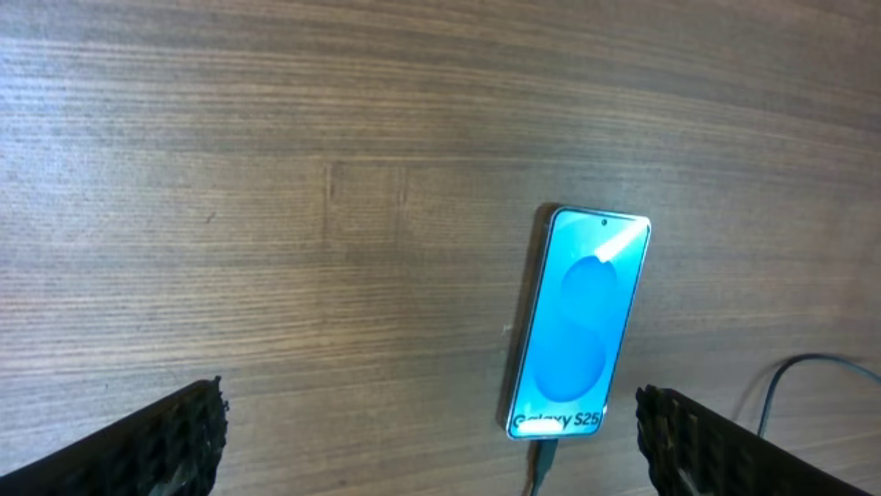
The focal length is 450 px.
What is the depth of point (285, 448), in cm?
23.8
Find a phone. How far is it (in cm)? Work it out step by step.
Position in the image: (595, 241)
Edge pixels: (550, 437), (601, 211)
Span in pixels = √((601 - 550)² + (437 - 211)²) = 232 px
Real span ≈ 14.6 cm
Distance from the camera = focal length · real span / span in pixels = 450 · 14.6 / 232 = 28.3 cm
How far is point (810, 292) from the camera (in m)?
0.35
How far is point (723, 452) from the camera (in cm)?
7.2
